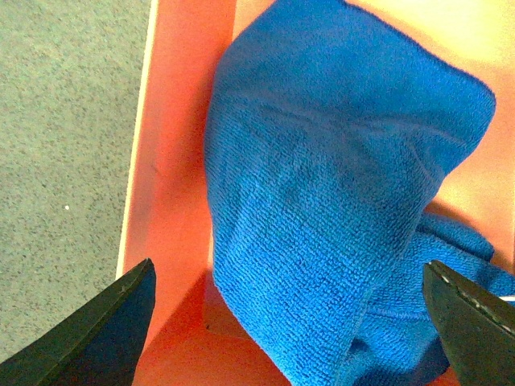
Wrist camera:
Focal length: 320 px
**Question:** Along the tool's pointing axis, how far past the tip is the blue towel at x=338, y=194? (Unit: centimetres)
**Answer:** Approx. 6.1cm.

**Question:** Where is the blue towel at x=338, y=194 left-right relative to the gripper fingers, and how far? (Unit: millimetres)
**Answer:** Roughly 31mm to the right.

